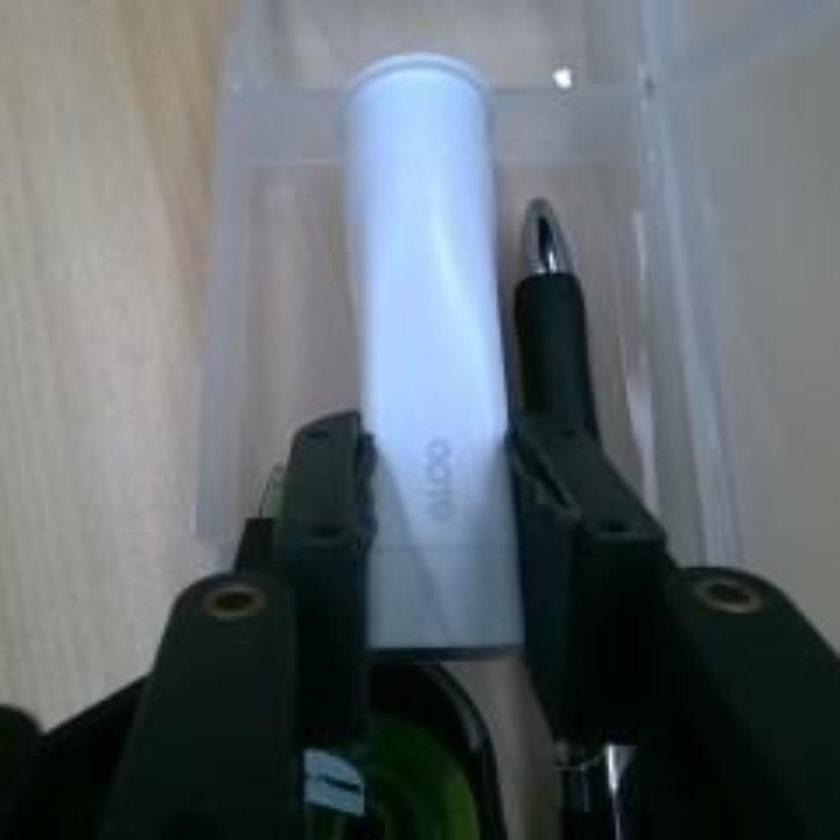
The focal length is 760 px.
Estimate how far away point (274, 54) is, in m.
0.153
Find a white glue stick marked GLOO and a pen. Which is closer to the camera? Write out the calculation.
White glue stick marked GLOO: pixel (414, 106), depth ~ 9.5 cm
Pen: pixel (547, 292), depth ~ 12.7 cm
Comparison: 9.5 < 12.7
Answer: white glue stick marked GLOO
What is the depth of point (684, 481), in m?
0.128
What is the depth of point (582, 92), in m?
0.149
